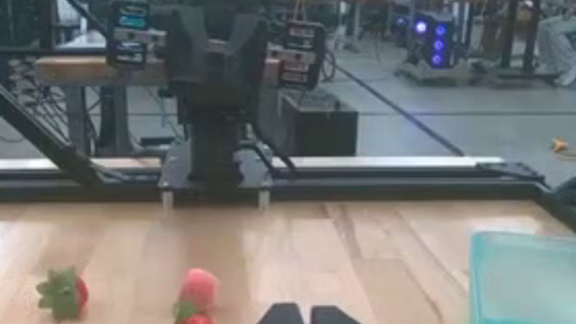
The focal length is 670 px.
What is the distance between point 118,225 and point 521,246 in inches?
15.26

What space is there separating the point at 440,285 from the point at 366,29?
4789 mm

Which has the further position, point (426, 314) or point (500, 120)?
point (500, 120)

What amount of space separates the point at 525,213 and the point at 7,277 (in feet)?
1.771

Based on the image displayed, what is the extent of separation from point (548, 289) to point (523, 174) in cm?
34.0

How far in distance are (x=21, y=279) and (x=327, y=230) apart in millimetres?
301

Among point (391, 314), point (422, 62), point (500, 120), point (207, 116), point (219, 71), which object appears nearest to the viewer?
point (391, 314)

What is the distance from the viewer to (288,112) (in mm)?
2698

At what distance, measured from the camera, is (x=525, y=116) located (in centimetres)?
449.0

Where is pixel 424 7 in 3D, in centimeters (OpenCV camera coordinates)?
(98.6, -111.8, 515.8)

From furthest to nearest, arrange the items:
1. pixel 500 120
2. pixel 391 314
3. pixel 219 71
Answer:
pixel 500 120 → pixel 219 71 → pixel 391 314

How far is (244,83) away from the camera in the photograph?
22.58 inches

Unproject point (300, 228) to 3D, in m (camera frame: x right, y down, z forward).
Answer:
(0.012, 0.069, 0.689)

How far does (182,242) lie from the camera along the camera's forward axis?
0.637m

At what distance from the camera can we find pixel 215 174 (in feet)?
2.465

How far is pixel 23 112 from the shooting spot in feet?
2.348

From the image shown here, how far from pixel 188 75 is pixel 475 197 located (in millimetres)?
395

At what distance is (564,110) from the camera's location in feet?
15.034

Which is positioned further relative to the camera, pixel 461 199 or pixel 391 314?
pixel 461 199

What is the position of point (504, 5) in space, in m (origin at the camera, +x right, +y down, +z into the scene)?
(1.570, -1.127, 5.173)

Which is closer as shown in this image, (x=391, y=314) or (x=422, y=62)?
(x=391, y=314)

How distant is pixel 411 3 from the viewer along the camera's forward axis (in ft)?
16.860

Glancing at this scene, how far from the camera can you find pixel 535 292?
508 millimetres
